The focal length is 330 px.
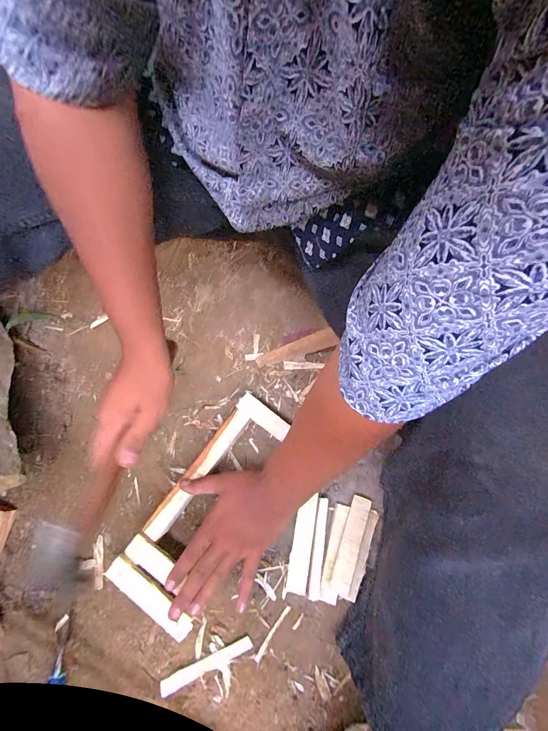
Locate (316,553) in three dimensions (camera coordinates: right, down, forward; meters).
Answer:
(0.058, 0.257, 0.455)

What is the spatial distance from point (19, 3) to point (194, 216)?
0.215 m

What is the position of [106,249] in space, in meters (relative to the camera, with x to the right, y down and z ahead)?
(-0.148, -0.103, 0.295)

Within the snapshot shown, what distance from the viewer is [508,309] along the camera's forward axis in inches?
6.33

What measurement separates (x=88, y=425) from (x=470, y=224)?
0.567 m

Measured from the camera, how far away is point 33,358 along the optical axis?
544 millimetres

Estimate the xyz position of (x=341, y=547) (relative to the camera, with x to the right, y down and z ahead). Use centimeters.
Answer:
(9.3, 25.0, 46.0)

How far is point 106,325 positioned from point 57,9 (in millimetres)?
427

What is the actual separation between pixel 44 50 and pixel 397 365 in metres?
0.306

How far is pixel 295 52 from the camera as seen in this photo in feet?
0.655

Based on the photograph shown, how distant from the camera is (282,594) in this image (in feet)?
1.500

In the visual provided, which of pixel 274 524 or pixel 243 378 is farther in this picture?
pixel 243 378

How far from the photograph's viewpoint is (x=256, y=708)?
428 mm

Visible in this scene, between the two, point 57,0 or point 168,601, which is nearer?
point 57,0

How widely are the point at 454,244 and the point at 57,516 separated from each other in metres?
0.599

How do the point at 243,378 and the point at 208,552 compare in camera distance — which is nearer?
the point at 208,552

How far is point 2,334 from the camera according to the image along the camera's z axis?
47.4cm

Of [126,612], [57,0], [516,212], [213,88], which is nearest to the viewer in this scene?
[516,212]

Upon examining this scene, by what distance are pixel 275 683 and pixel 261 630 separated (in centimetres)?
6.3

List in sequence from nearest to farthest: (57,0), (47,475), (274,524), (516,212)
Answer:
(516,212)
(57,0)
(274,524)
(47,475)

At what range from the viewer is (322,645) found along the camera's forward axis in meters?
0.443

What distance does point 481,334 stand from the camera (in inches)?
6.89

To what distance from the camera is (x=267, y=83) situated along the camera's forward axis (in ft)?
0.687
